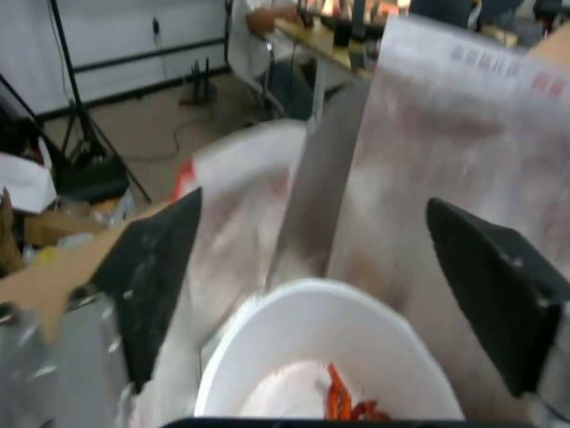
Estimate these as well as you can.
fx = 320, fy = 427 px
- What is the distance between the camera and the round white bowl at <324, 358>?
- 37.1 centimetres
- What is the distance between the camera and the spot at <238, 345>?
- 30.8 centimetres
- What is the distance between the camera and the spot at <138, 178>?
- 208.1 centimetres
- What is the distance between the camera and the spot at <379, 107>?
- 28.9 centimetres
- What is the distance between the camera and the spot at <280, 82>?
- 181.4 centimetres
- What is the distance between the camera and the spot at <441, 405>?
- 27.9 centimetres
